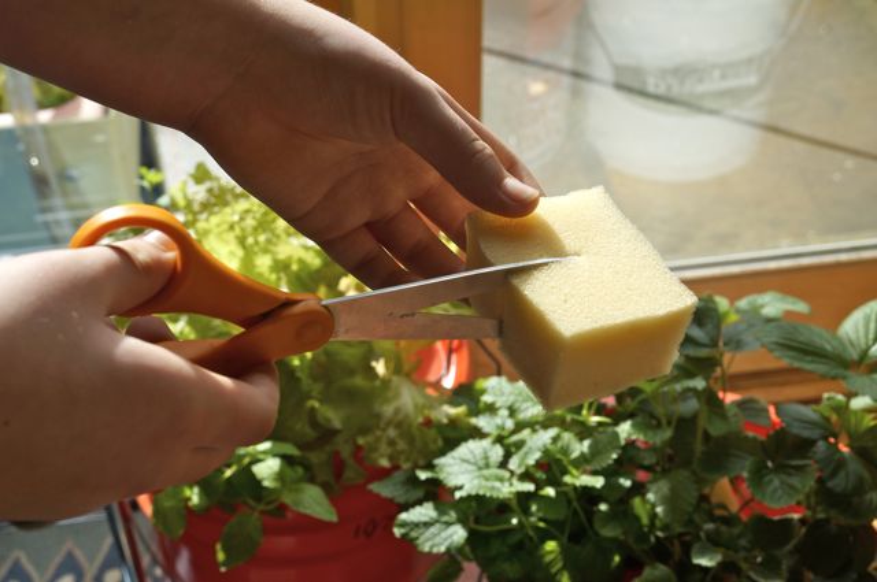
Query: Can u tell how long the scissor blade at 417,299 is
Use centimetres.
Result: 10.0 cm.
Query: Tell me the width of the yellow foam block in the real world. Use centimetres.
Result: 7.9 cm.
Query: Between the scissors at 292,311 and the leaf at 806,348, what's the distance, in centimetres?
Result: 27.0 cm.
